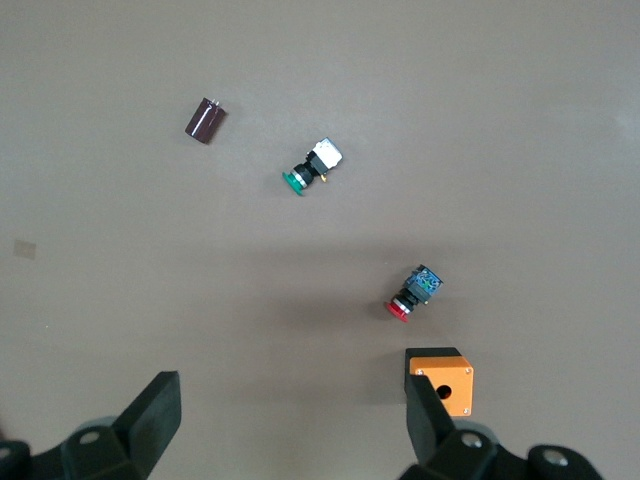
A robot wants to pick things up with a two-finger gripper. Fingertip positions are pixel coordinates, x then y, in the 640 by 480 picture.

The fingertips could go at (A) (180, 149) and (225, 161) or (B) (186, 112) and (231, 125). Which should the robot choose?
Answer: B

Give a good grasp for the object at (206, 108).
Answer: [[190, 111], [223, 133]]

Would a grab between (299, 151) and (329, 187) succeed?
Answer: Yes

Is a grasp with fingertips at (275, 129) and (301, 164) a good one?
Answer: No

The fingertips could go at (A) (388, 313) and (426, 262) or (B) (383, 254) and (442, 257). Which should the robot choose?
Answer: A

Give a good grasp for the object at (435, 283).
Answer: [[396, 265], [422, 315]]

